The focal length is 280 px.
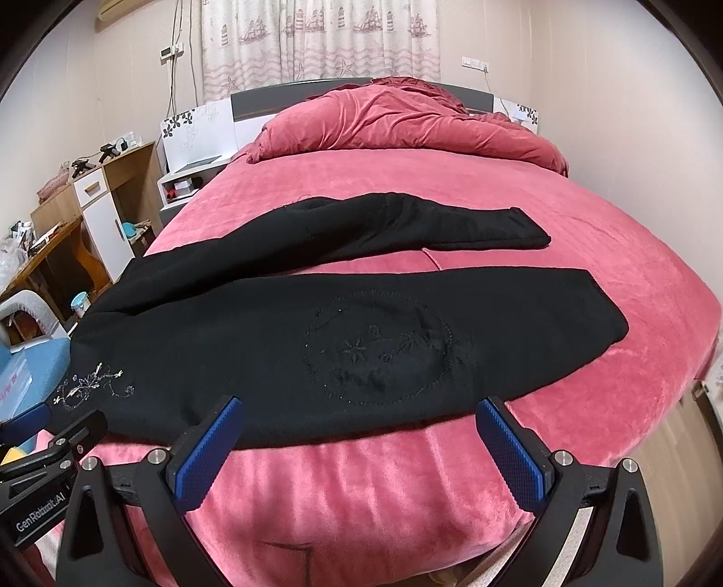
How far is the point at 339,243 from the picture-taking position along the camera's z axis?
37.9 cm

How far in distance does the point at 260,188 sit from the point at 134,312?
521 mm

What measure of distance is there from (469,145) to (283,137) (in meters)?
0.847

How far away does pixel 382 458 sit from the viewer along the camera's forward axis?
0.207 m

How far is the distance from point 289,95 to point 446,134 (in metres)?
1.114

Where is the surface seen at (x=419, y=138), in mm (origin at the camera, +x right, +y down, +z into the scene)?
(265, -782, 1047)

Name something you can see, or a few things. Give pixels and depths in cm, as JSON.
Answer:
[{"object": "dark round embroidery", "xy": [380, 352], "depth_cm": 27.1}]

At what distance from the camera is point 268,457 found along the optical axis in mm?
209

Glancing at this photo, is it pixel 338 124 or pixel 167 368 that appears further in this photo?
pixel 338 124

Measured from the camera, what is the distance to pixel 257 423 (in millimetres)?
225

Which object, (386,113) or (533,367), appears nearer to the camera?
(533,367)

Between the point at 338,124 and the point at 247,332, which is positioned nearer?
the point at 247,332

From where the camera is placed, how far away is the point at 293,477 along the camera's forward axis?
19.8 centimetres

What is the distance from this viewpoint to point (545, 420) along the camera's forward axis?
207mm

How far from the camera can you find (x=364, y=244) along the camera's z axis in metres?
0.387

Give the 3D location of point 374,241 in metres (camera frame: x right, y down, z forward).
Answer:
(0.021, -0.102, 0.389)

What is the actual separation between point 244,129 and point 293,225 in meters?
1.742

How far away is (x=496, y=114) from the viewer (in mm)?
1452
